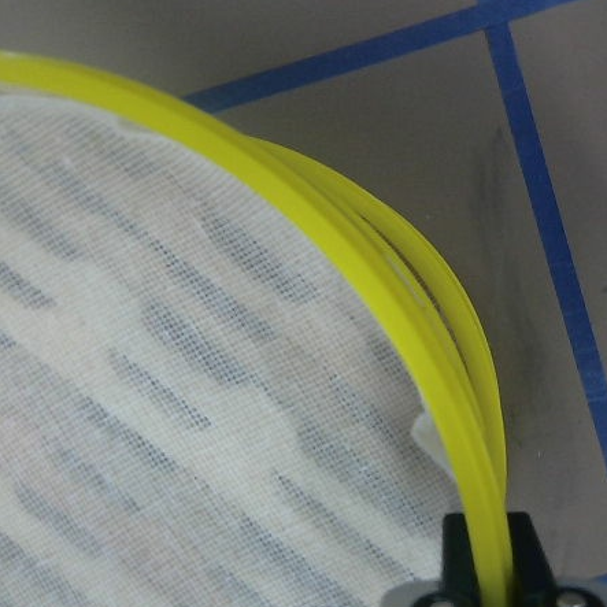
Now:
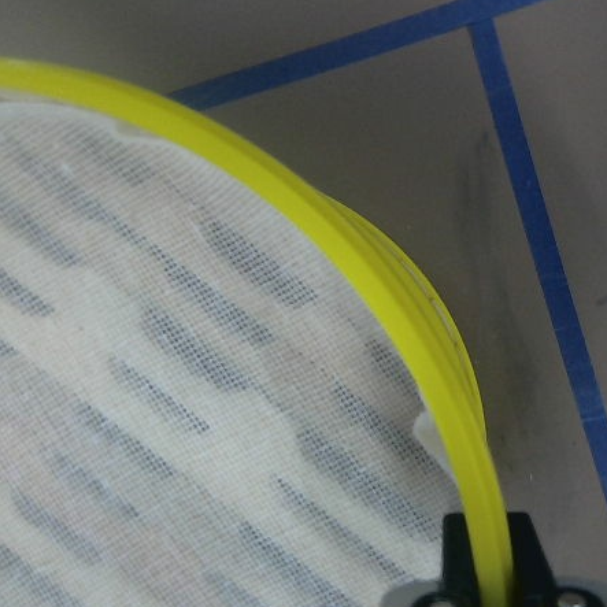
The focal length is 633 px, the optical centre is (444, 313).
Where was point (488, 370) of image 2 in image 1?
[500, 352]
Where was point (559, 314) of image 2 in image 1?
[567, 300]
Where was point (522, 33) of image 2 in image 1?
[536, 37]
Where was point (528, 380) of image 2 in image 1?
[537, 362]
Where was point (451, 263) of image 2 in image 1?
[466, 251]
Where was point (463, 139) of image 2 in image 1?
[479, 135]
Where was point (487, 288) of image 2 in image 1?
[499, 275]
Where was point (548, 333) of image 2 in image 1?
[557, 318]
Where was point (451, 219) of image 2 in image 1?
[467, 210]
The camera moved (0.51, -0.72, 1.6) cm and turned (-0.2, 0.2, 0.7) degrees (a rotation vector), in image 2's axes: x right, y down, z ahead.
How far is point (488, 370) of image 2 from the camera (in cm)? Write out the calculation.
Same point in image 1: (500, 352)
Lens distortion: small
Without the rotation = (500, 352) rotated by (0.2, -0.2, -0.7) degrees = (498, 349)
Disparity in y = 349 − 370 = -21 px
Pixels from centre = 349 − 313 = 36 px
Depth = (focal length × move down − pixels from centre × move ahead) ÷ disparity = (633 × (-0.72) − 36 × 1.6) ÷ (-21) = (-455.76 − 57.6) ÷ (-21) = -513.36 ÷ (-21) = 24.4 cm
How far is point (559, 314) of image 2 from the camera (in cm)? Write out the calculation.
Same point in image 1: (567, 300)
Lens distortion: small
Without the rotation = (567, 300) rotated by (0.2, -0.2, -0.7) degrees = (565, 296)
Disparity in y = 296 − 314 = -18 px
Pixels from centre = 296 − 313 = -17 px
Depth = (focal length × move down − pixels from centre × move ahead) ÷ disparity = (633 × (-0.72) − (-17) × 1.6) ÷ (-18) = (-455.76 − (-27.2)) ÷ (-18) = -428.56 ÷ (-18) = 23.8 cm
